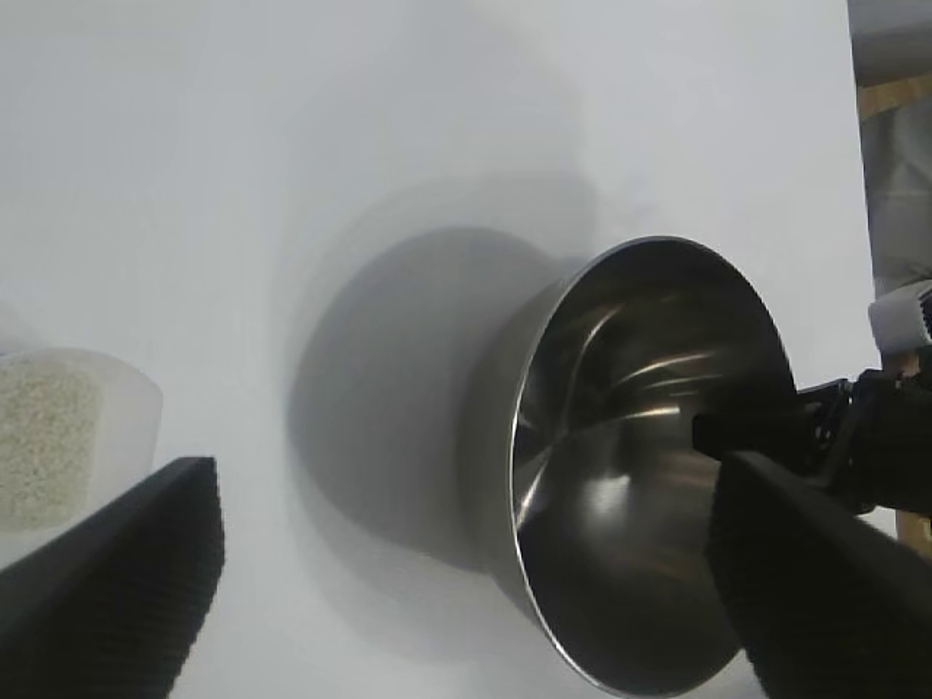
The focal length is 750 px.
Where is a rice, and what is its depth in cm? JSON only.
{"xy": [50, 401], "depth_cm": 29.5}
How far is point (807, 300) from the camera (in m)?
0.57
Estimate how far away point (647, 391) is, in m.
0.41
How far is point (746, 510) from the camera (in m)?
0.11
